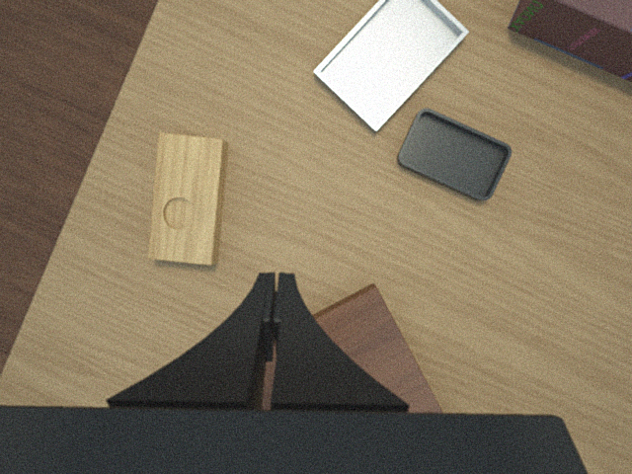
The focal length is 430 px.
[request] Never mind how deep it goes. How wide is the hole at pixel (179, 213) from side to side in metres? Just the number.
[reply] 0.022
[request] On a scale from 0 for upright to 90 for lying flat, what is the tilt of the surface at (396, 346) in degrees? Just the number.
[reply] 90
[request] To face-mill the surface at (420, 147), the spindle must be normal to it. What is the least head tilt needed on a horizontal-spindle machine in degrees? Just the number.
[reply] 90
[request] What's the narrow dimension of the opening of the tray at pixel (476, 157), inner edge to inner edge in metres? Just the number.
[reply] 0.038
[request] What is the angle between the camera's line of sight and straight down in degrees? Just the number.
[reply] 2
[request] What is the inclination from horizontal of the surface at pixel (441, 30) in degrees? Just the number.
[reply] 1
